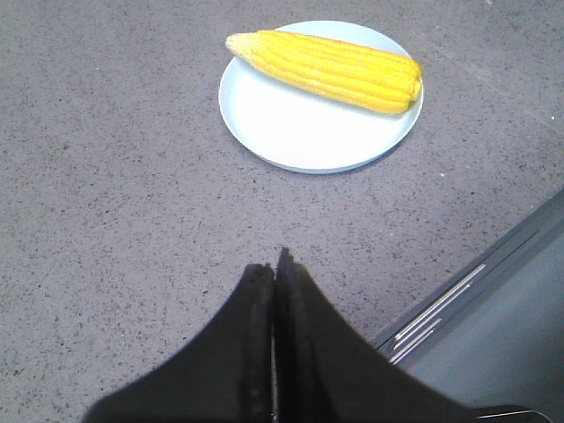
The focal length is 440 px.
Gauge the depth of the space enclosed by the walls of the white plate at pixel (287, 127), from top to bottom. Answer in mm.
16 millimetres
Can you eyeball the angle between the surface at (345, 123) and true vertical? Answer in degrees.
89°
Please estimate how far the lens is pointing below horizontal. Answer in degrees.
60°
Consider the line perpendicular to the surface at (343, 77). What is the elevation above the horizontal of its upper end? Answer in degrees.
37°
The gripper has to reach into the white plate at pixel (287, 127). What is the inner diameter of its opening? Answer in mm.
176 millimetres
